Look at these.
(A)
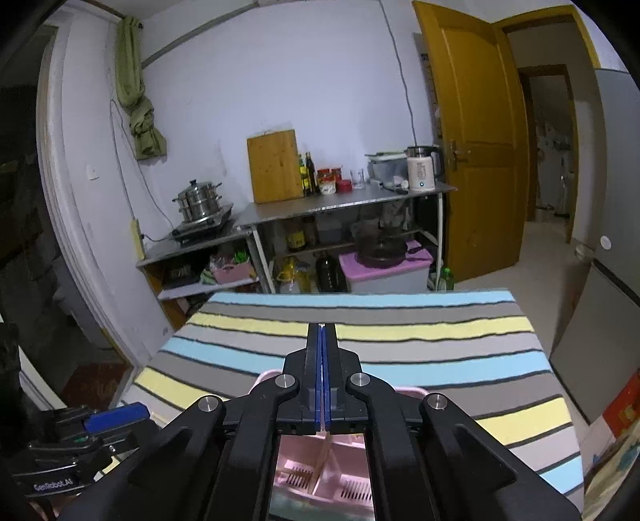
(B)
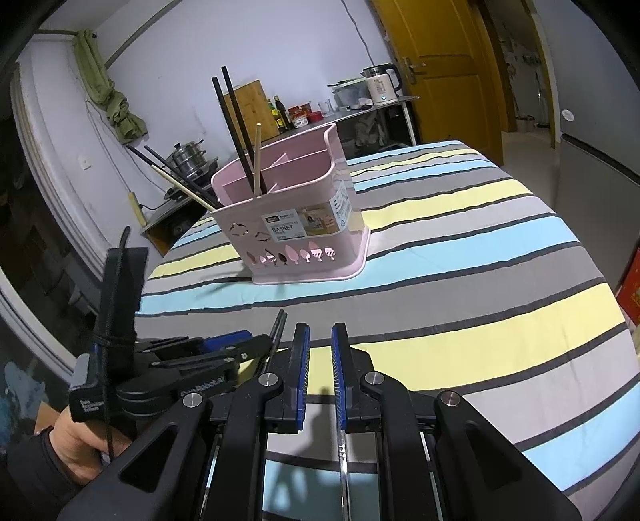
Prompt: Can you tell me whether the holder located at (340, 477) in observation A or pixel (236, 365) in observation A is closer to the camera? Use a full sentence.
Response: Checking the holder located at (340, 477) in observation A against pixel (236, 365) in observation A, the one with less depth is the holder located at (340, 477) in observation A.

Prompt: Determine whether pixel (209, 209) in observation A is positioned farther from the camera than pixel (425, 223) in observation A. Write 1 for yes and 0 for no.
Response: 0

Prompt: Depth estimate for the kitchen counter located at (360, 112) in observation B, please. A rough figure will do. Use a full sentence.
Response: The image puts the kitchen counter located at (360, 112) in observation B at a depth of 43 inches.

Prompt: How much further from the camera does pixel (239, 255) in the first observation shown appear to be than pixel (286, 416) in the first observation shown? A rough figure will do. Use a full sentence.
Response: The depth gap between pixel (286, 416) in the first observation shown and the farther pixel (239, 255) in the first observation shown is 46 inches.

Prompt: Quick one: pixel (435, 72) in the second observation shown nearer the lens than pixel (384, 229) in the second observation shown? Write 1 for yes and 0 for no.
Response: 0

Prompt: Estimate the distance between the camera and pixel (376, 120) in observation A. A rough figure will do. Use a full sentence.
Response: The image puts pixel (376, 120) in observation A at a depth of 53 inches.

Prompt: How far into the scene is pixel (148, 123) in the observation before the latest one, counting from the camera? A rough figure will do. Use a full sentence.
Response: Pixel (148, 123) in the observation before the latest one has a depth from the camera of 43 inches.

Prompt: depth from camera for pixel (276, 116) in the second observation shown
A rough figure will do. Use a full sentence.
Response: Pixel (276, 116) in the second observation shown has a depth from the camera of 54 inches.

